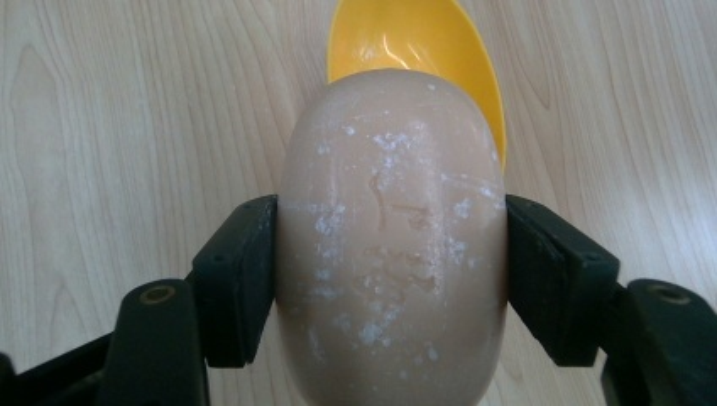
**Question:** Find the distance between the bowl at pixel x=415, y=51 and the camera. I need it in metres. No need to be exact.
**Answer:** 0.19 metres.

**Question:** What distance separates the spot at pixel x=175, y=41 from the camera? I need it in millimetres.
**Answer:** 205 millimetres.

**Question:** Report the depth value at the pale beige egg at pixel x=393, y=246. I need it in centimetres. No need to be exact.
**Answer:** 7 centimetres.

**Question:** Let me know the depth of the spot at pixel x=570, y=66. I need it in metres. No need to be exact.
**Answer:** 0.23 metres.

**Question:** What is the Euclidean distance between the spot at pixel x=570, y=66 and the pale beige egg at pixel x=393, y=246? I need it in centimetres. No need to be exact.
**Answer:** 23 centimetres.

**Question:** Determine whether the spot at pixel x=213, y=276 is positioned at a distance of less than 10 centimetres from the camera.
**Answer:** Yep.

